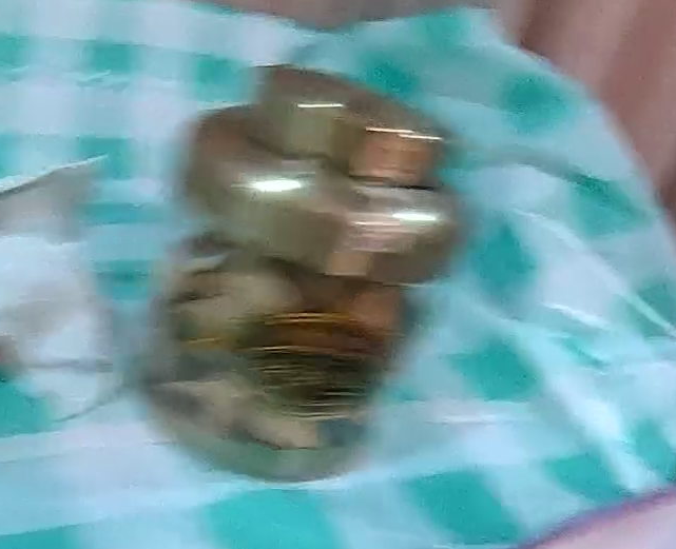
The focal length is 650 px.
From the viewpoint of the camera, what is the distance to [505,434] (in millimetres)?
399

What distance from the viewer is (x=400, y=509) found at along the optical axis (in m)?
0.304

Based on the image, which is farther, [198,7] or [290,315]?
[198,7]

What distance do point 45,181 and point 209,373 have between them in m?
0.168

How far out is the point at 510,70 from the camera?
503 mm

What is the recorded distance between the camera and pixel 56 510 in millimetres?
238

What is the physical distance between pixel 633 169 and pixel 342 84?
0.977ft

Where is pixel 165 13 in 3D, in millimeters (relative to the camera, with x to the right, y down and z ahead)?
(-180, -294, 651)

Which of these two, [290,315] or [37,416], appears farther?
[37,416]

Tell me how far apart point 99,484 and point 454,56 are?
43.4 centimetres

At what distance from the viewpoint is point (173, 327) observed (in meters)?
0.287

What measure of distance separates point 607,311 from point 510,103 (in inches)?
7.61

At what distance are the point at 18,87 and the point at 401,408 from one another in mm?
471

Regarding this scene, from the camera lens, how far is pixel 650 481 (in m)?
0.406

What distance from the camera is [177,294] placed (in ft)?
0.932

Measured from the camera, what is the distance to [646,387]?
0.480 m

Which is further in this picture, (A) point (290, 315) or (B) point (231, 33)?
(B) point (231, 33)

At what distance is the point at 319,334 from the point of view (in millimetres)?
261

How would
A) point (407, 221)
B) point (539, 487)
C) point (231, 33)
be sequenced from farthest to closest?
point (231, 33) → point (539, 487) → point (407, 221)

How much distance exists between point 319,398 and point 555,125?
34.0 cm

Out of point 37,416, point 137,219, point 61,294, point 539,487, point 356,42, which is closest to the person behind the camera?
point 37,416

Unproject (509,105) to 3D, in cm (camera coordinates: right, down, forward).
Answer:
(14.0, -14.9, 52.7)

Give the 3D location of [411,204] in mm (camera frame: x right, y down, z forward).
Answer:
(29, -28, 258)
